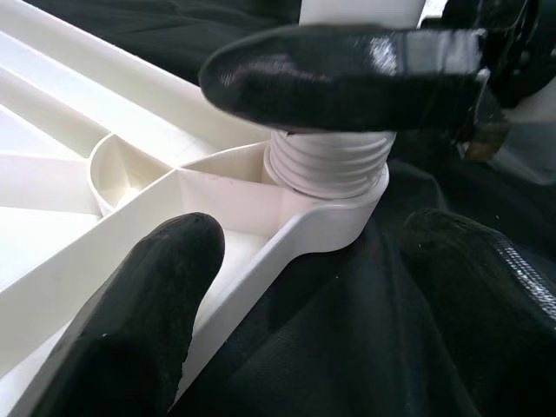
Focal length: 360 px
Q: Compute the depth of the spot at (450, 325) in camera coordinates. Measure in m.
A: 0.07
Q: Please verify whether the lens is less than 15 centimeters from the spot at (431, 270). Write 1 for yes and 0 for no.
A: 1
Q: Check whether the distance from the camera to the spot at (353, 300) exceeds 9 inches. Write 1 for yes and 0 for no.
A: 0
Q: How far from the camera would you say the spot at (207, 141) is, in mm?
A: 202
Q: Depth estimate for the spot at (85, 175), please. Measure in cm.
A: 15
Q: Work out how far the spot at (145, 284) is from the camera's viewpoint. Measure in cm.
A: 6
